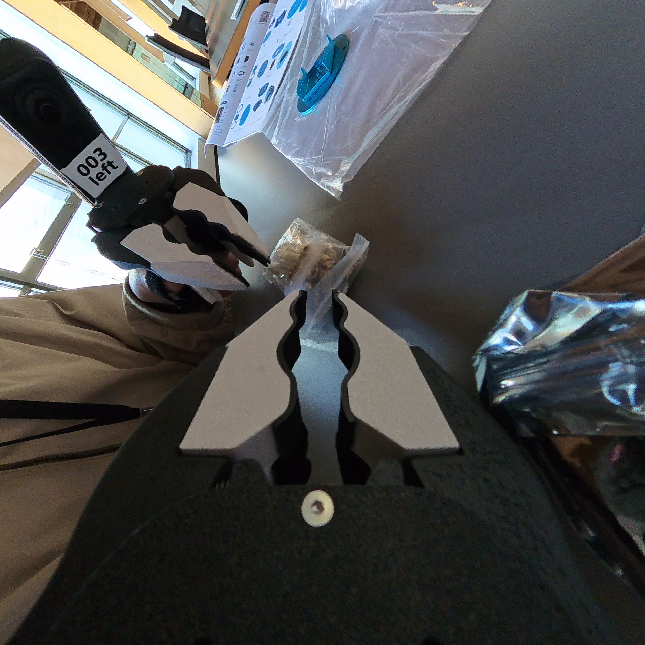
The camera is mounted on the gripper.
the point at (341,464)-to-point at (376,137) depth gap:
5 centimeters
the point at (326,122)-to-point at (204,344) depth gap:
9 centimeters
the point at (376,435)-to-point at (402,156) depth gap:
10 centimeters
the point at (6,198) depth from viewpoint:
164 centimeters
